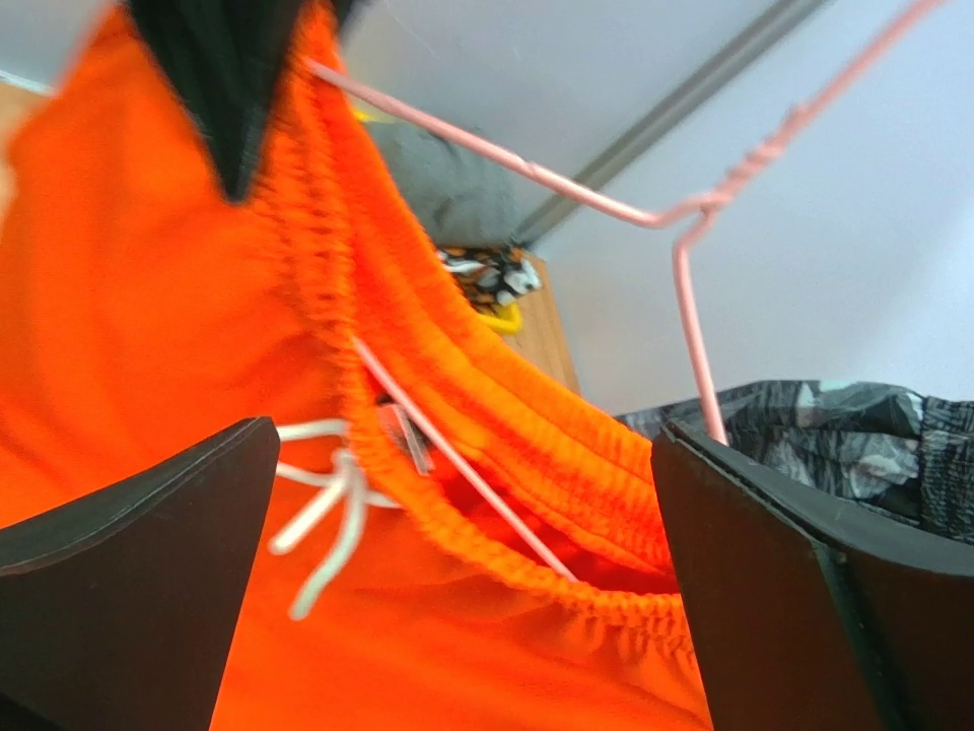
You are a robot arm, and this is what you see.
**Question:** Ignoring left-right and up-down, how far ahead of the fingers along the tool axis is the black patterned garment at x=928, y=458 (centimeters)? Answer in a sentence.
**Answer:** Only counting the approach direction, the black patterned garment at x=928, y=458 is forward of the fingertip plane by 6.5 cm.

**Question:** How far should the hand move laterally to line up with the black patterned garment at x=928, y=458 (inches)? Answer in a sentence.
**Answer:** For the fingers to line up with the black patterned garment at x=928, y=458, the hand should shift 8.0 in right.

